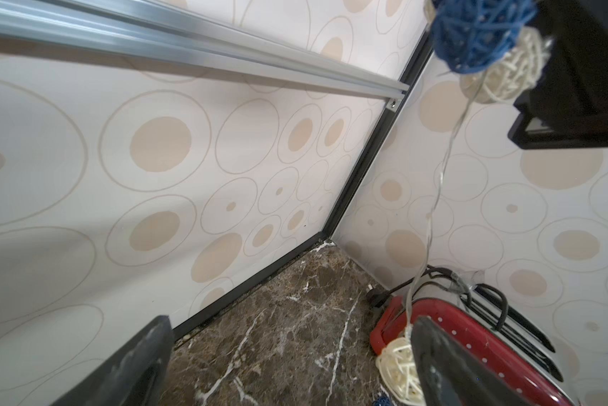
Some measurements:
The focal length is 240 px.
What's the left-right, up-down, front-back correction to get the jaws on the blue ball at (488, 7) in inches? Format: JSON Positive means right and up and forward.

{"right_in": 2.4, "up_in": 4.0, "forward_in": 1.2}

